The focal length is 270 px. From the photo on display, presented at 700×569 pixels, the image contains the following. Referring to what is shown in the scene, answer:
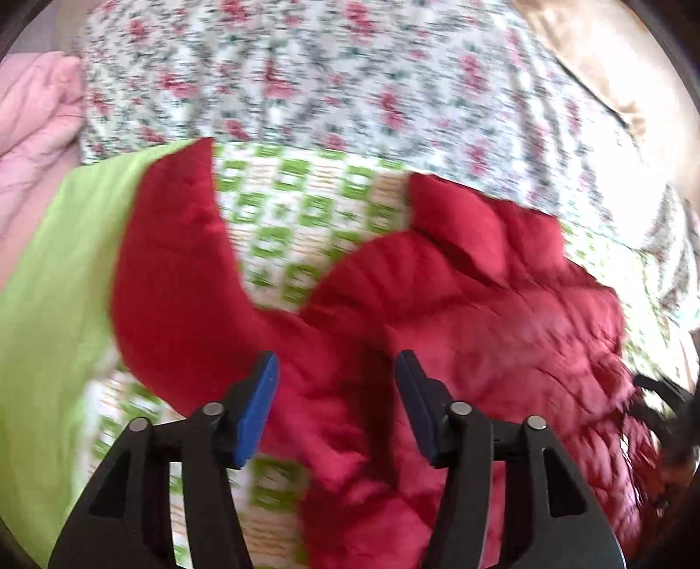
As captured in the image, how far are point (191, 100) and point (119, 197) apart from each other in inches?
6.34

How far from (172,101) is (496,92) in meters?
0.420

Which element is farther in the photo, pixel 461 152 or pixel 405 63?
pixel 461 152

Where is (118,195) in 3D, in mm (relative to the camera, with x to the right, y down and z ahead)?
(-299, -124, 262)

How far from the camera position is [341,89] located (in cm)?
25.6

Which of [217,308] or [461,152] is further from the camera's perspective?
[461,152]

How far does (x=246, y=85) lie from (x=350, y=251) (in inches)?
9.56

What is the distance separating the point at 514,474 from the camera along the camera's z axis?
0.173ft

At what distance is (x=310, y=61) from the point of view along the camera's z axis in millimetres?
226

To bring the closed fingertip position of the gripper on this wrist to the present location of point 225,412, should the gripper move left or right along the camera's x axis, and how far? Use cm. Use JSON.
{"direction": "left", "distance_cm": 3.5}

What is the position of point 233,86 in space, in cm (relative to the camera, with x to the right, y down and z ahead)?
(-12.7, -24.2, 24.4)

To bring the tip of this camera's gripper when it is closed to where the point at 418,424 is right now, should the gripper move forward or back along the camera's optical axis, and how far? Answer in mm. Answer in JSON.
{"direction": "back", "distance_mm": 50}

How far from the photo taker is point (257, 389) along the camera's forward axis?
0.087 metres

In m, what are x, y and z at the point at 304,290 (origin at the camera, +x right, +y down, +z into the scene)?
(-0.033, 0.004, 0.266)

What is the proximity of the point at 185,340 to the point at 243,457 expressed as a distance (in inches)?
4.42

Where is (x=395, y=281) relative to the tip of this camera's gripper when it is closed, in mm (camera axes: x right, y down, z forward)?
(51, -39, 104)

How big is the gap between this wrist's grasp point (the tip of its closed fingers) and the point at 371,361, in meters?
0.054

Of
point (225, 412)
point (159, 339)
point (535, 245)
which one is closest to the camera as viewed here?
point (225, 412)

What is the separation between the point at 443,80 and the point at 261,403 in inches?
14.02

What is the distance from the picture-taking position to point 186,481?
1.74 inches

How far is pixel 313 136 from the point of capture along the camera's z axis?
0.310m

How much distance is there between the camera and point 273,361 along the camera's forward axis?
4.28 inches

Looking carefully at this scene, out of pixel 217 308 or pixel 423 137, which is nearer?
pixel 217 308

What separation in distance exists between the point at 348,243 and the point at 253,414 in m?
0.238

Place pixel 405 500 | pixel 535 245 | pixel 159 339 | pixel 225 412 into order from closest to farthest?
pixel 225 412 < pixel 405 500 < pixel 159 339 < pixel 535 245

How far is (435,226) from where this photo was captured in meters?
0.280

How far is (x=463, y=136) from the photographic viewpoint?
0.292m
